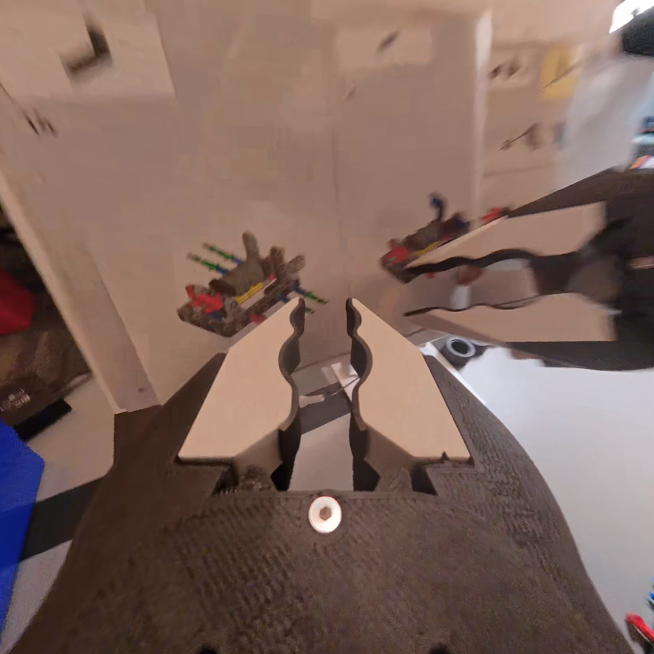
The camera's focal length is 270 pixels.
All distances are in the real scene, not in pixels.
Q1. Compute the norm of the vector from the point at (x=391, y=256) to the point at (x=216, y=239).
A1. Approx. 11.0 centimeters

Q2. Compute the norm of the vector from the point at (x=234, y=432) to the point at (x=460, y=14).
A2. Approx. 24.3 centimeters

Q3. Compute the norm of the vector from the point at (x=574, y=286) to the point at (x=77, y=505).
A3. Approx. 44.0 centimeters

